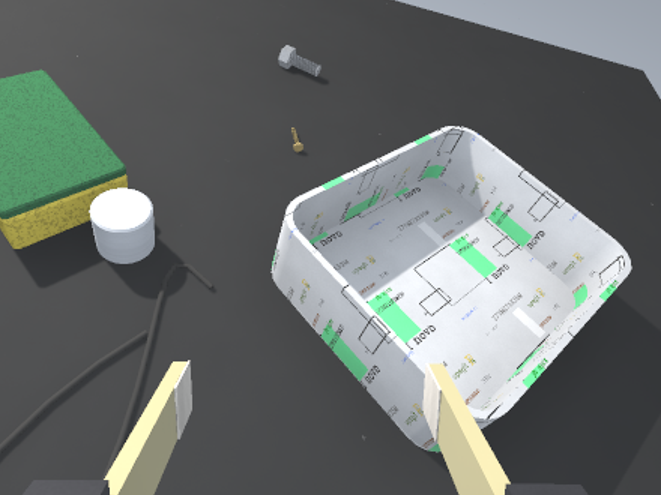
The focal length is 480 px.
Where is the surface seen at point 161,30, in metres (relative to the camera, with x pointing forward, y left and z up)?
(0.406, 0.145, 0.186)

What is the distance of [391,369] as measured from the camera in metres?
0.227

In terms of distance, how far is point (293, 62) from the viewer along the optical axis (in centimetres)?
41.0

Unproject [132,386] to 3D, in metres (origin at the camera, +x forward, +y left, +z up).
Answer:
(0.223, 0.093, -0.065)

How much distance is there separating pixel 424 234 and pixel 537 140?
0.616ft

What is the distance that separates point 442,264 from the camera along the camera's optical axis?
1.034 ft

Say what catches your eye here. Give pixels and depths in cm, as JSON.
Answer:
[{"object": "sponge", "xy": [27, 153], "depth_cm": 25.1}, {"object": "tray", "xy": [443, 273], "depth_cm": 31.1}, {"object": "cylinder", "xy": [123, 225], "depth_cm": 24.1}, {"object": "bolt", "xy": [298, 144], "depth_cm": 34.7}]

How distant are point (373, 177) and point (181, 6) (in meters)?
0.280

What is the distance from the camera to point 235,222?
298mm

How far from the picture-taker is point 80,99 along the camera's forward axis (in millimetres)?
331

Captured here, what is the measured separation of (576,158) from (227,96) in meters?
0.307

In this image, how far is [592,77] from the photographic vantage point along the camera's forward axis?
21.61 inches

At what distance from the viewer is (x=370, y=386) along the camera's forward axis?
248mm

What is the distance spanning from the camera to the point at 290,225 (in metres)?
0.242
